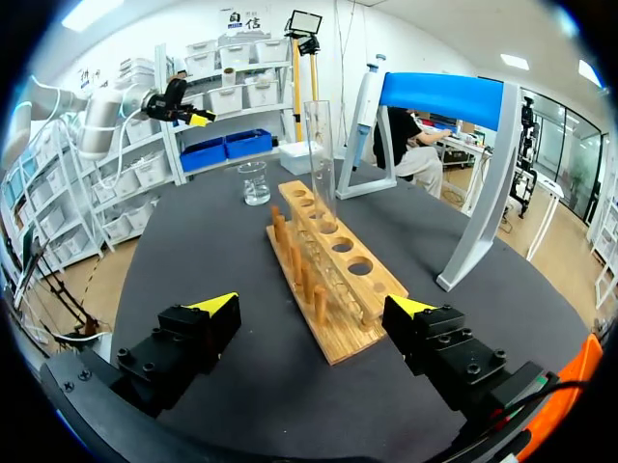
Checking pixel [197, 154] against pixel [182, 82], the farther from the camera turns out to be pixel [197, 154].
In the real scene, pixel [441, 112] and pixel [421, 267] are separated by 221 mm, point to point.
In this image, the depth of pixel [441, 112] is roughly 202 mm.
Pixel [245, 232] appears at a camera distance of 355 mm.
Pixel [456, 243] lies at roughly 291 mm from the camera.
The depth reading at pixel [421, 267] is 260 mm.
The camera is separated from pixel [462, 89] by 162 mm.
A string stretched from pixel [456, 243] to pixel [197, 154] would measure 1820 mm.
